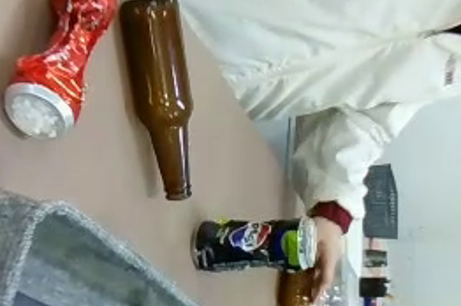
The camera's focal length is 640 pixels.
| the black can seen at x=226, y=245 length estimate (cm) | 13.6 |
| estimated width of the black can seen at x=226, y=245 (cm) | 4.8 |
| distance between the black can seen at x=226, y=245 and the brown bottle seen at x=148, y=20 (cm) | 26.3 |
| farther from lens, the black can seen at x=226, y=245 or the brown bottle seen at x=148, y=20 | black can |
